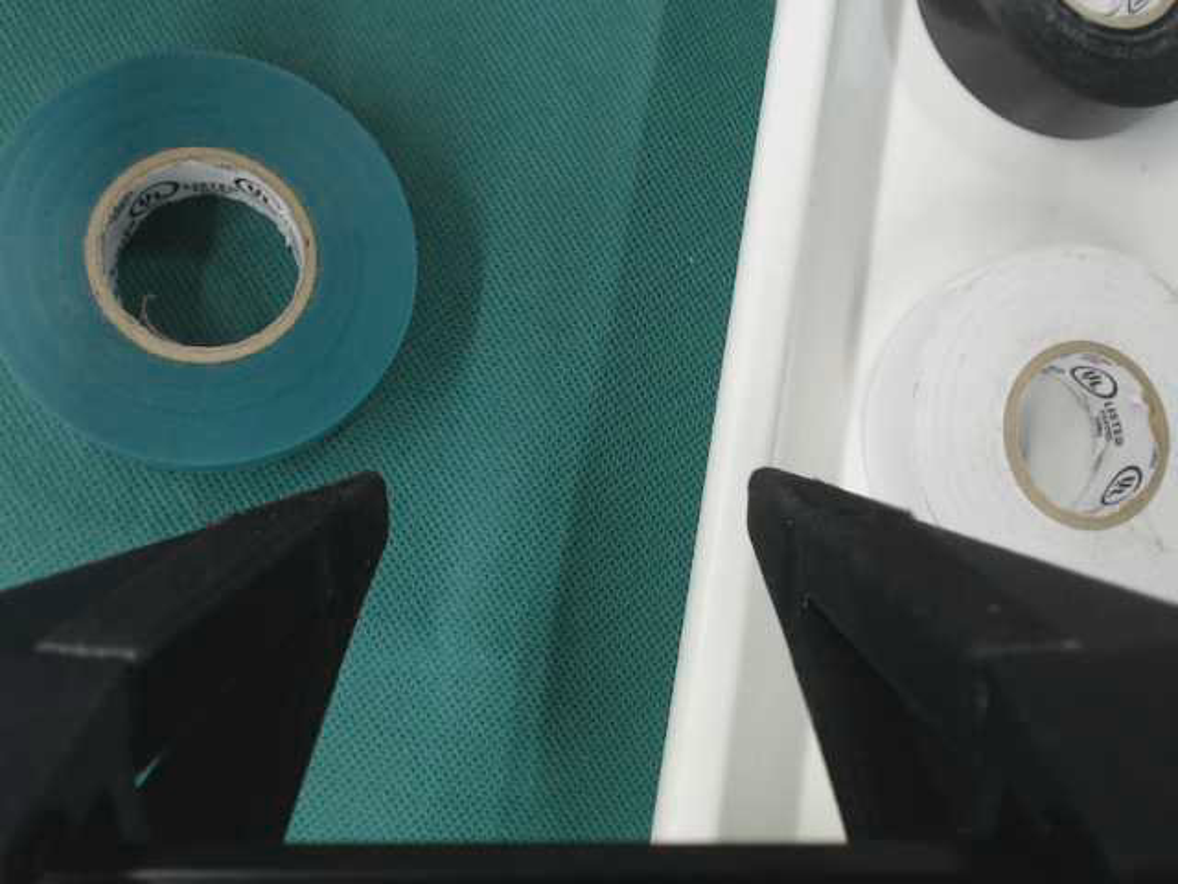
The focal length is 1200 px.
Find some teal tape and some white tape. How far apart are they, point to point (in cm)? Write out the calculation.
Teal tape: pixel (203, 385), depth ≈ 19.7 cm
White tape: pixel (959, 385), depth ≈ 22.6 cm
Difference in the image plane ≈ 13.4 cm
Depth difference = 22.6 - 19.7 = 2.9 cm
Straight-line distance = √(difference in the image plane² + depth difference²) = √(13.4² + 2.9²) = 13.7 cm
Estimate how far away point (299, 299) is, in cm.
20.2
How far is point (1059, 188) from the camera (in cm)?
25.8
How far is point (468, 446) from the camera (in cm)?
22.4
